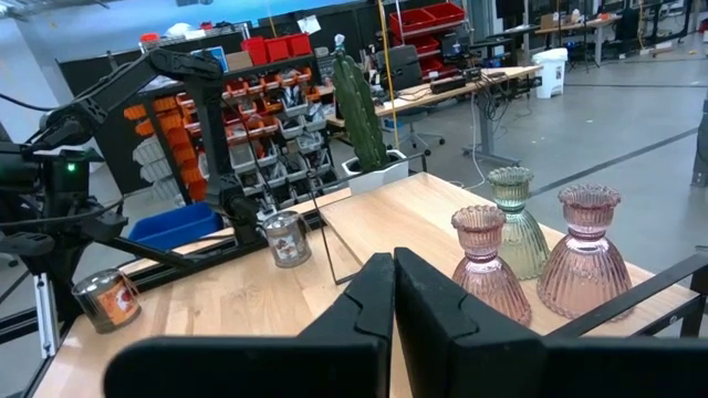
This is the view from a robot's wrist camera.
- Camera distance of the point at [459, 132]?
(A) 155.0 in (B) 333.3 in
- A
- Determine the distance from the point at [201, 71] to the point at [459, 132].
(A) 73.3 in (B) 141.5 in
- B
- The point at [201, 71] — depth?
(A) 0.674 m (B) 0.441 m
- A
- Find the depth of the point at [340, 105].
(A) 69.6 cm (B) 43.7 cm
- A
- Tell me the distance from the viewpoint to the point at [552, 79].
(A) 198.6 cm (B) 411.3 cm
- B
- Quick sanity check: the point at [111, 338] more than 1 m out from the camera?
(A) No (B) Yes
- A
